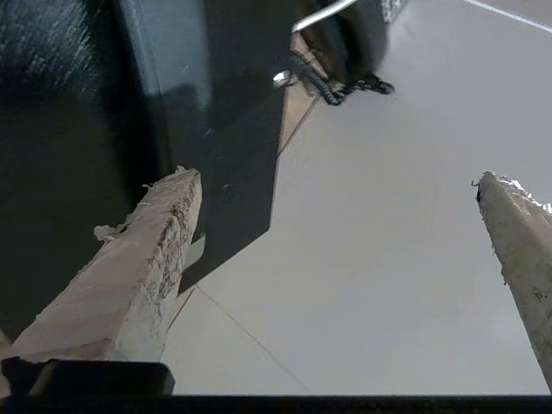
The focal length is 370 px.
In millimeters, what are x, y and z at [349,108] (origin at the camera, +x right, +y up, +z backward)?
(105, 138, -519)

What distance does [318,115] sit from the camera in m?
0.537

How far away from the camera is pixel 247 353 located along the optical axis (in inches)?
20.66

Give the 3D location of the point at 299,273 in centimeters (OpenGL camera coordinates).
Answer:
(3.4, -9.3, -51.0)

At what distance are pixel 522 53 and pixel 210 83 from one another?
0.454 metres

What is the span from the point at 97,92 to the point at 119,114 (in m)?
0.012

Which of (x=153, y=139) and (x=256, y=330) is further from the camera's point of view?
(x=256, y=330)

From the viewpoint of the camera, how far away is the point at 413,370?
426 mm

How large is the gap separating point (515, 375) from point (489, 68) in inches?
14.50

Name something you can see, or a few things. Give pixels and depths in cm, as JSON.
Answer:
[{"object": "flat black case", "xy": [57, 144], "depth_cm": 13.1}]

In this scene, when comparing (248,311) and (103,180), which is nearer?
(103,180)

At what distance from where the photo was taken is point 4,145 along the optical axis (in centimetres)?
12.1

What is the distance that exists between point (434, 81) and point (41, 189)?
1.556ft

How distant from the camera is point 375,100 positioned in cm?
50.5

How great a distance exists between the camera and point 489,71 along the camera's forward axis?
1.461ft

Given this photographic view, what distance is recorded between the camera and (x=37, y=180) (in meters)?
0.133

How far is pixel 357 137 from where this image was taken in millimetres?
507

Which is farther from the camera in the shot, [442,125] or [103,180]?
[442,125]
